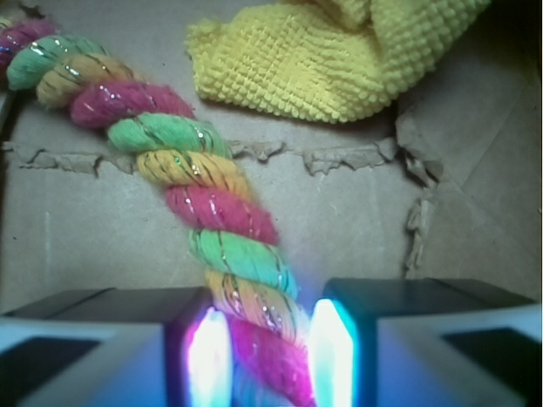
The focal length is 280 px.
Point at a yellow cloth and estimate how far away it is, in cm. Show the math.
Pixel: (333, 63)
Endpoints: (193, 61), (435, 61)
Span in pixels = 435 - 193 = 242 px
Real span ≈ 5.8 cm
Depth = focal length · real span / span in pixels = 280 · 5.8 / 242 = 6.7 cm
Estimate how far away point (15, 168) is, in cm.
6.8
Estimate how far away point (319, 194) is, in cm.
7.0
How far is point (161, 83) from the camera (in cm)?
7.5
